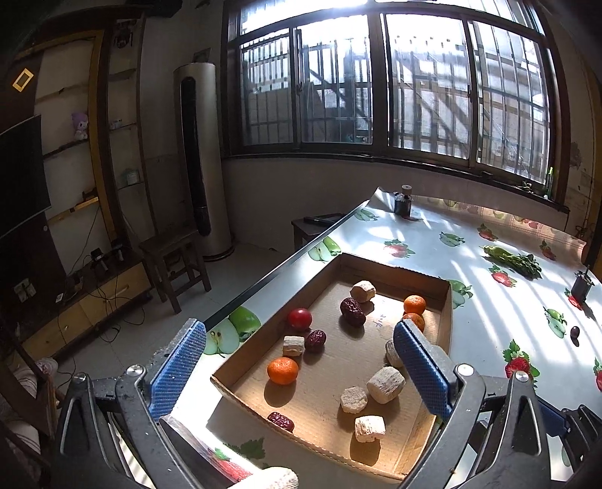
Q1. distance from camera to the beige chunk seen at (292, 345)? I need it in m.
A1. 0.247 metres

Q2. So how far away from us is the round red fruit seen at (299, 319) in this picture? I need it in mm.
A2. 283 millimetres

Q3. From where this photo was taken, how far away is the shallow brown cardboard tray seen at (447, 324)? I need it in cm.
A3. 25.0 centimetres

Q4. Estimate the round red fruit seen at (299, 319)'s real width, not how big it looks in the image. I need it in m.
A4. 0.030 metres

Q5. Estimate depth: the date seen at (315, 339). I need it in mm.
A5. 259 millimetres

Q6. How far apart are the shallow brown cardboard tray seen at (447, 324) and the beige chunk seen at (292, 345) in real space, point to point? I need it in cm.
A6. 20.2 centimetres

